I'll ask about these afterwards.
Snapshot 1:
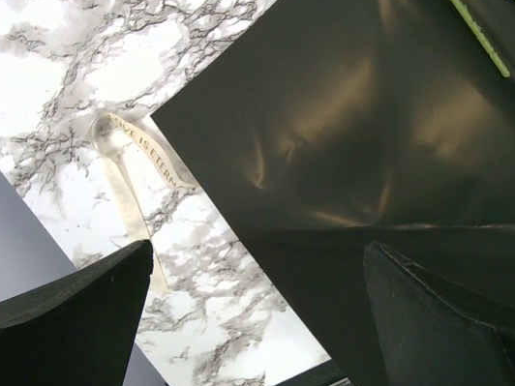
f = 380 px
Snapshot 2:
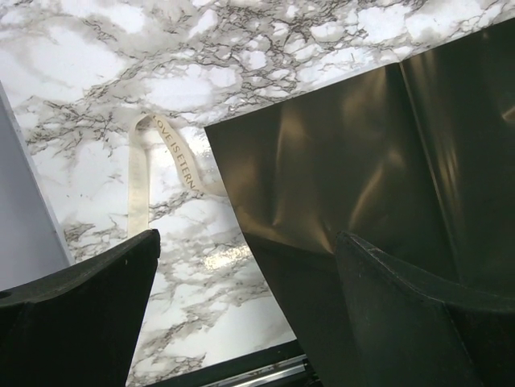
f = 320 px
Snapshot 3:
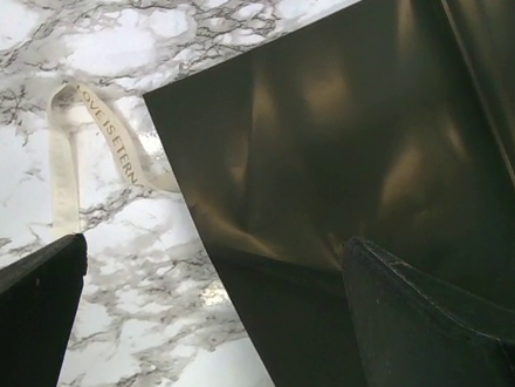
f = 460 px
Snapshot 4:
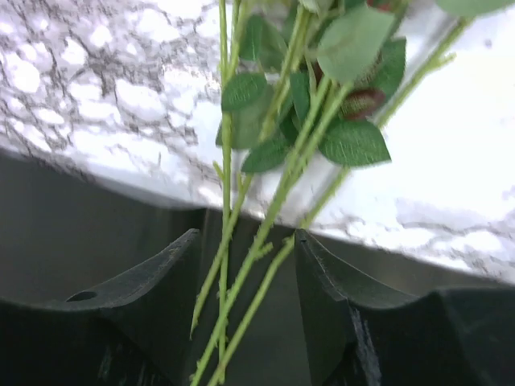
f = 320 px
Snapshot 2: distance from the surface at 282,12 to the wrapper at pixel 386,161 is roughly 0.217 meters
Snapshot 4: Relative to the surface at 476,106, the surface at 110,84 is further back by 0.036 meters.
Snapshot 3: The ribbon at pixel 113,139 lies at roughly 0.388 meters from the camera.
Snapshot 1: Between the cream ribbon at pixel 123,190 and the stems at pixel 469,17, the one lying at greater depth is the cream ribbon.
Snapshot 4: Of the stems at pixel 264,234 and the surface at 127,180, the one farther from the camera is the surface at 127,180.
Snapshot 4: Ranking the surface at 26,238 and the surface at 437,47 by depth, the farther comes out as the surface at 26,238.
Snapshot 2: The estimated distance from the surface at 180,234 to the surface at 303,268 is 0.158 meters.
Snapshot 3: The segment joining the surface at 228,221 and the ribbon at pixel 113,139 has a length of 0.125 meters.
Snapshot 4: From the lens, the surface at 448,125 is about 0.186 meters away.
